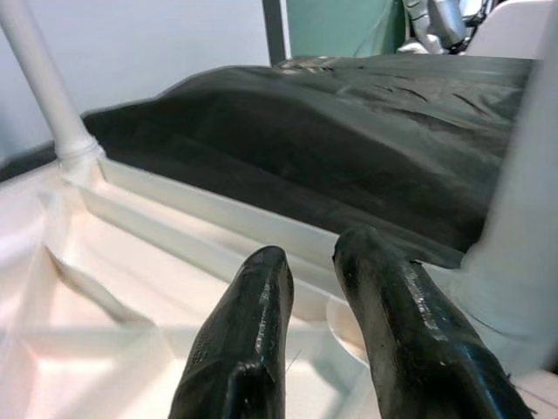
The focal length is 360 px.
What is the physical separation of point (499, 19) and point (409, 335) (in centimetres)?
61.2

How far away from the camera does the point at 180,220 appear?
0.310 metres

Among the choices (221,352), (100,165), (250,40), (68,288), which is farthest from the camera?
(250,40)

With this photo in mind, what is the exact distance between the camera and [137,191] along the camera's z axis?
360 millimetres

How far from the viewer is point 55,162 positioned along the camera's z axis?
16.08 inches

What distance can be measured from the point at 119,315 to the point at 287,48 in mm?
817

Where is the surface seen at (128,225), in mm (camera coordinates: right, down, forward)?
(-140, 15, 321)

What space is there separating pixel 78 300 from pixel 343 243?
0.239 m

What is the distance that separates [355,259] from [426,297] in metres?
0.024

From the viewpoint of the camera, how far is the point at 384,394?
66 mm

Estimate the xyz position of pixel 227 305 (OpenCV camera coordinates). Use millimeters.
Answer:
(-11, 19, 69)

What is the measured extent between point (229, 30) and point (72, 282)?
0.742 metres

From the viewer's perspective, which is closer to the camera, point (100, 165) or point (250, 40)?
point (100, 165)

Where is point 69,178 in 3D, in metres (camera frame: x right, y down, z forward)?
(-0.239, -0.034, 0.393)

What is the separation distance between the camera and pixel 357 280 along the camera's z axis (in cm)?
8.5

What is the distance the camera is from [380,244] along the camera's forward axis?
0.084 m

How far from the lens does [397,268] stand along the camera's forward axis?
0.237ft

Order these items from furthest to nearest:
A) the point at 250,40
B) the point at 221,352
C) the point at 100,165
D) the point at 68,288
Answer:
the point at 250,40, the point at 100,165, the point at 68,288, the point at 221,352

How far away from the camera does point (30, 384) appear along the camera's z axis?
7.97 inches

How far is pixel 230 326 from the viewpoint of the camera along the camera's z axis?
0.064m
